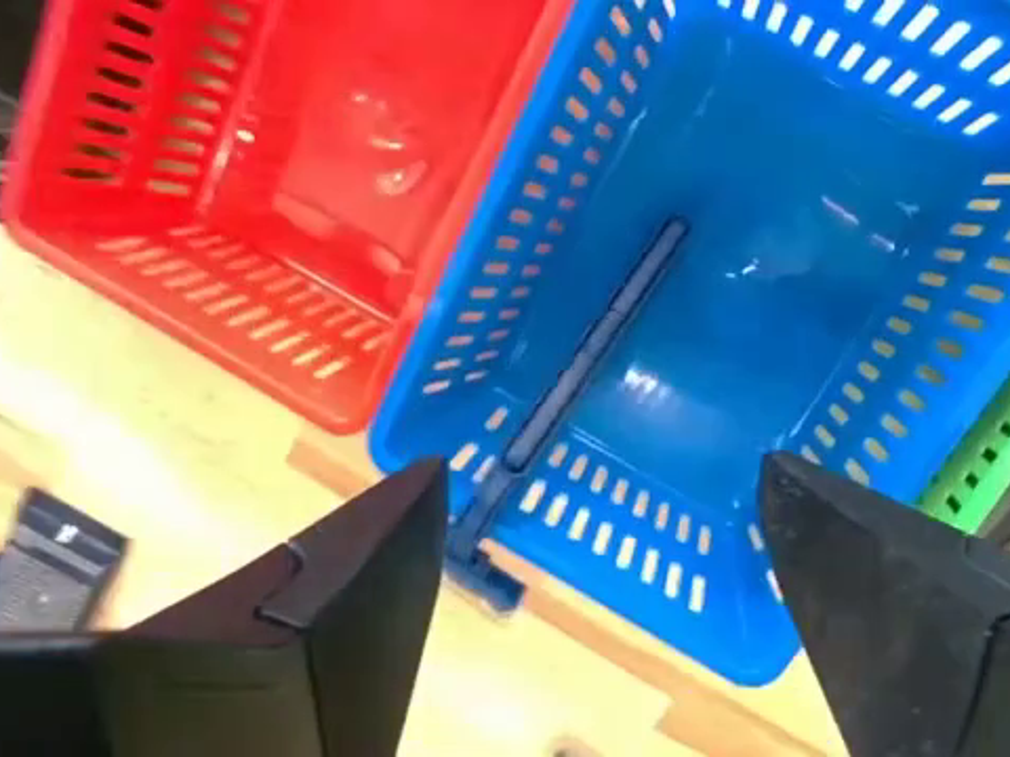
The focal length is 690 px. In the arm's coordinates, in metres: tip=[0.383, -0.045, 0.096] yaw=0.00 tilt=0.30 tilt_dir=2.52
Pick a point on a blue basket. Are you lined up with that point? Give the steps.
Blue basket: at (979, 251)
Going straight down, the gripper lands at: (675, 382)
Gap right in the picture: about 0.072 m
Gap up in the picture: about 0.040 m
Picture right, in the arm's axes = (cos(yaw), sin(yaw)) = (cos(0.00), sin(0.00)) = (1.000, 0.000)
Picture up, in the arm's axes = (-sin(yaw), cos(yaw)) = (0.000, 1.000)
Move = gap right * picture right + gap up * picture up = 0.072 * (1.000, 0.000) + 0.040 * (0.000, 1.000) = (0.072, 0.040) m
Goal = tip + move = (0.383, -0.045) + (0.072, 0.040) = (0.455, -0.005) m
Distance to move = sqrt(0.072^2 + 0.040^2) = 0.082 m
Lined up (within 0.02 m)? 0.082 >= 0.02, so no
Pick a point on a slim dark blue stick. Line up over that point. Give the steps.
Slim dark blue stick: at (592, 354)
Going straight down, the gripper lands at: (675, 382)
Gap right in the picture: about -0.019 m
Gap up in the picture: about 0.013 m
Picture right, in the arm's axes = (cos(yaw), sin(yaw)) = (cos(0.00), sin(0.00)) = (1.000, 0.000)
Picture up, in the arm's axes = (-sin(yaw), cos(yaw)) = (0.000, 1.000)
Move = gap right * picture right + gap up * picture up = -0.019 * (1.000, 0.000) + 0.013 * (0.000, 1.000) = (-0.019, 0.013) m
Goal = tip + move = (0.383, -0.045) + (-0.019, 0.013) = (0.364, -0.032) m
Distance to move = sqrt((-0.019)^2 + 0.013^2) = 0.023 m
Lined up before the move (within 0.02 m)? 0.023 >= 0.02, so no
